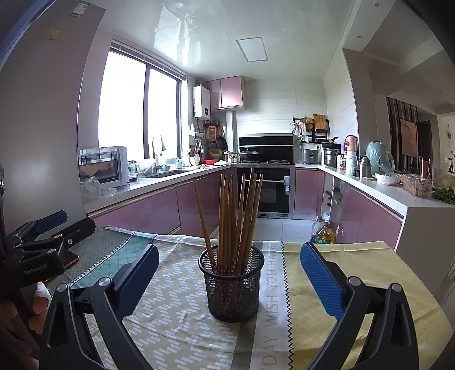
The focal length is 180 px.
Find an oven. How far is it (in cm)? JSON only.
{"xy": [278, 178], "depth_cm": 232.1}
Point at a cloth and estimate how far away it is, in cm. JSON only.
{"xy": [171, 325], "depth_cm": 20.0}
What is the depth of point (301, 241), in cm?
178.9
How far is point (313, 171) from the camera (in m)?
2.149
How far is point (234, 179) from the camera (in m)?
2.528
